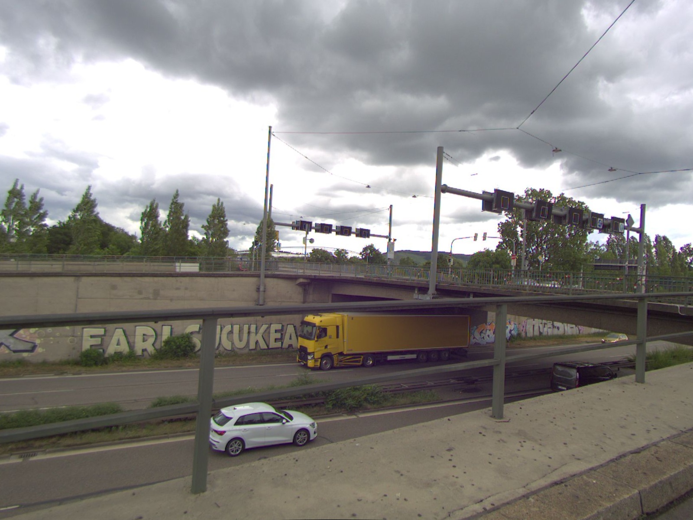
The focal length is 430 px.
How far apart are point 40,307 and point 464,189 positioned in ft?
92.5

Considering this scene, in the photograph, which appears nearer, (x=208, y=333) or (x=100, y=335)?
(x=100, y=335)

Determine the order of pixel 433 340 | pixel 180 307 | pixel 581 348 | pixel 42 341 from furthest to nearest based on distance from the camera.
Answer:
pixel 581 348 > pixel 433 340 > pixel 180 307 > pixel 42 341

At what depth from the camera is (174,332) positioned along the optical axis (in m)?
31.4

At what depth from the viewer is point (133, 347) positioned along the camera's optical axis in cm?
2990

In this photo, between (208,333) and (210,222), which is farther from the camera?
(210,222)

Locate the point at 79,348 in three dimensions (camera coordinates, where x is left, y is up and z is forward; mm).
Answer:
(17849, -5701, 28028)

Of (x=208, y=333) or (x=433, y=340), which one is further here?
(x=433, y=340)

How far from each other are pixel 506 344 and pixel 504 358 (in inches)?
394

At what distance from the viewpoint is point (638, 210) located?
127 feet

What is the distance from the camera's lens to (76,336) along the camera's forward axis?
93.0 feet

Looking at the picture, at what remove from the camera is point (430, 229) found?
25.2m

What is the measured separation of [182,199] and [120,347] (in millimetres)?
23120

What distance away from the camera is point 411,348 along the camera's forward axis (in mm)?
36561

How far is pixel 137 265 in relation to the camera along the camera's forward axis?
1425 inches

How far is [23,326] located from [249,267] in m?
19.7

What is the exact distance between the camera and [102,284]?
2919 centimetres

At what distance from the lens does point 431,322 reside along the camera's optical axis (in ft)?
122

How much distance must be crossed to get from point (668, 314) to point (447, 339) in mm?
22338

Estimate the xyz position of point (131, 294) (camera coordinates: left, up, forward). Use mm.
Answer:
(15436, -2409, 30181)

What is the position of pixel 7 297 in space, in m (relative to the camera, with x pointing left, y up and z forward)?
(21.46, -2.31, 26.43)

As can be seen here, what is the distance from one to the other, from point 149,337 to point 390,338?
18.4 meters

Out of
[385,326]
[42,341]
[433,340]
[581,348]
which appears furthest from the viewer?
[581,348]
